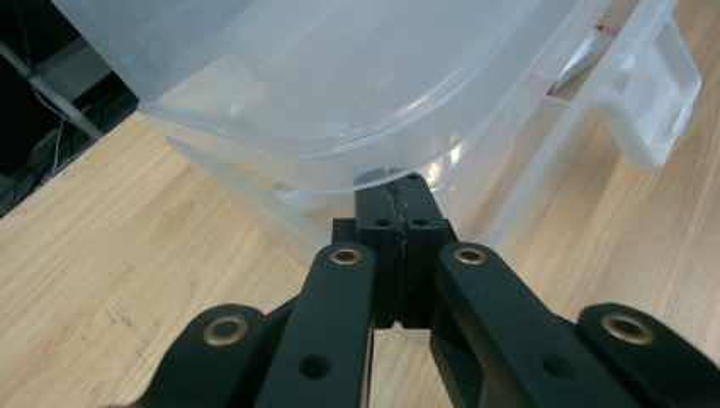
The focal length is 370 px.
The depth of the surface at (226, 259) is 264 millimeters.
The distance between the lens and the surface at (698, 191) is 213 millimeters.
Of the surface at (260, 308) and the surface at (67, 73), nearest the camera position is the surface at (260, 308).
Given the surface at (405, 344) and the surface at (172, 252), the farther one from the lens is the surface at (172, 252).
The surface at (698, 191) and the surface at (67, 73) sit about 1730 millimeters from each other.
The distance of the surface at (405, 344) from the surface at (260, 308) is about 94 millimeters.
